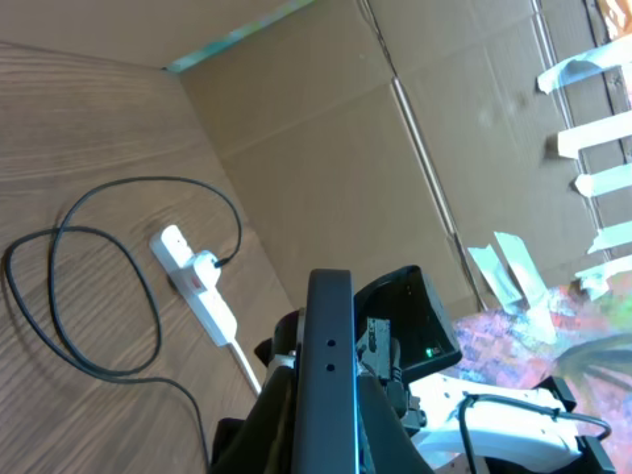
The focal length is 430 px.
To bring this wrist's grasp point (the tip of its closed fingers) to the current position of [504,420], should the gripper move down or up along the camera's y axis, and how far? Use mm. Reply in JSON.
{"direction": "down", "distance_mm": 124}

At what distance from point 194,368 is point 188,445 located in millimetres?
106

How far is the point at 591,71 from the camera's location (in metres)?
0.878

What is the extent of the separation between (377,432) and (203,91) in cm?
101.4

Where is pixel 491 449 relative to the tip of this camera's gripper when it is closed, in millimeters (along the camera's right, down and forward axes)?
(156, 152, 278)

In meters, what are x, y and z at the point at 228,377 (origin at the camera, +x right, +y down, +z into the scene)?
(-0.140, 0.223, 0.676)

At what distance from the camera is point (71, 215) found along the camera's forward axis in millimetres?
486

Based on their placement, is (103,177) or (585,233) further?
(585,233)

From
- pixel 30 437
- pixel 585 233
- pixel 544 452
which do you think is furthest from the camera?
pixel 585 233

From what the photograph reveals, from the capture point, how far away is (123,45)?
67.7 centimetres

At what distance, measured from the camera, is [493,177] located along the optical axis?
96.6 centimetres

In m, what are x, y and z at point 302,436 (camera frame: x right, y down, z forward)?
(-0.002, 0.028, 0.061)

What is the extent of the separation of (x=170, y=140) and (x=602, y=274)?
1.018m

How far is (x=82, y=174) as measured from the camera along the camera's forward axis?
531 millimetres

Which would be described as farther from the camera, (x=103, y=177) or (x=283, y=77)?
(x=283, y=77)

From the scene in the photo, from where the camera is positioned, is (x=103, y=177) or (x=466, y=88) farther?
(x=466, y=88)

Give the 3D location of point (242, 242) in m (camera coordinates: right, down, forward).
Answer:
(-0.163, 0.013, 0.950)

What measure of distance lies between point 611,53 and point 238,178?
829 millimetres

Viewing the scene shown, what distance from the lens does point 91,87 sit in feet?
2.045

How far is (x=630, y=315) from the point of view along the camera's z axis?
1.055 meters

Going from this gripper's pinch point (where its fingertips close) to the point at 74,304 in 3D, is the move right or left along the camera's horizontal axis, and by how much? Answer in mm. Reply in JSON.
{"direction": "left", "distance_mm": 252}

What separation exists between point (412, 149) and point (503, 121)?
198 mm

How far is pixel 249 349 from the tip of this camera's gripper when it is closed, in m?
0.718

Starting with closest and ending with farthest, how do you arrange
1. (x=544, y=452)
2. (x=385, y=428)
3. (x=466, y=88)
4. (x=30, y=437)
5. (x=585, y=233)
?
(x=385, y=428) → (x=30, y=437) → (x=544, y=452) → (x=466, y=88) → (x=585, y=233)

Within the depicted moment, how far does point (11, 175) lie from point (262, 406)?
47.5 centimetres

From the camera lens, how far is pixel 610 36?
2.804ft

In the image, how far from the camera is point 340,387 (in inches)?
2.64
